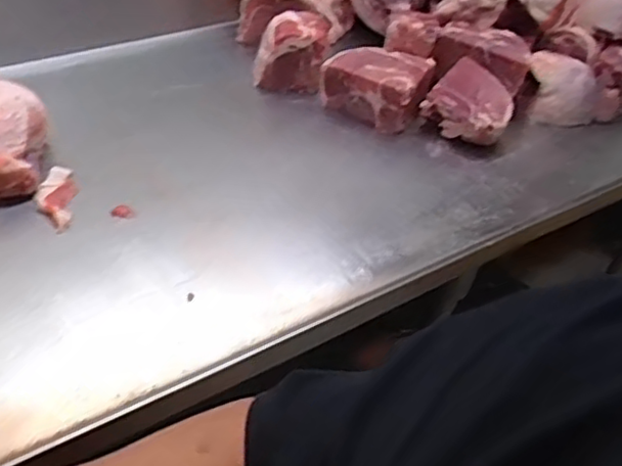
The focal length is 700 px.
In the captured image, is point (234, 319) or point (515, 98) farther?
point (515, 98)

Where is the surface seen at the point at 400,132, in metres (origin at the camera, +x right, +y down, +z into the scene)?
(0.141, -0.159, 1.099)

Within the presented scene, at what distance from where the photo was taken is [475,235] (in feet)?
3.108

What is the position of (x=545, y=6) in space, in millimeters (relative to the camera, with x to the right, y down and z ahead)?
(430, -415, 1283)

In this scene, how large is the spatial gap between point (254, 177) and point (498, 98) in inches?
16.31

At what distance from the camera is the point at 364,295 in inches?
32.80

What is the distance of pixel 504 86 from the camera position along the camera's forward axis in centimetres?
111.8

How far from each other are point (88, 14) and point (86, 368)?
0.713 meters

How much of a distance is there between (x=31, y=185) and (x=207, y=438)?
623 mm

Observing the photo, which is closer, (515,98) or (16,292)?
(16,292)

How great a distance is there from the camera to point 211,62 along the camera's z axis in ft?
3.951

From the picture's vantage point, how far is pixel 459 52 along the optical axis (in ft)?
3.766

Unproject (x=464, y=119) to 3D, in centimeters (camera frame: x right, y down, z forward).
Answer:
(23.6, -17.5, 107.3)

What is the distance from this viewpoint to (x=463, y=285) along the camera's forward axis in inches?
36.52

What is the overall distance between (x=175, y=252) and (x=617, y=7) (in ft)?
3.160

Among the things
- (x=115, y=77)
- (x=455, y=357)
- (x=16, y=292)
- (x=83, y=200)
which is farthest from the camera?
(x=115, y=77)

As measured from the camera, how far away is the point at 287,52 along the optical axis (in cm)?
107.9

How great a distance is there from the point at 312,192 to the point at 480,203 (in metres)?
0.243

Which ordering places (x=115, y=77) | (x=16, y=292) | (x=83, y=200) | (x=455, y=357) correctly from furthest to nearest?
(x=115, y=77), (x=83, y=200), (x=16, y=292), (x=455, y=357)

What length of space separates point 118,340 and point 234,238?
21.0 centimetres

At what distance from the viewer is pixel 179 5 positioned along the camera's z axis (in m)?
1.230

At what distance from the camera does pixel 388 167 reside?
1011 millimetres
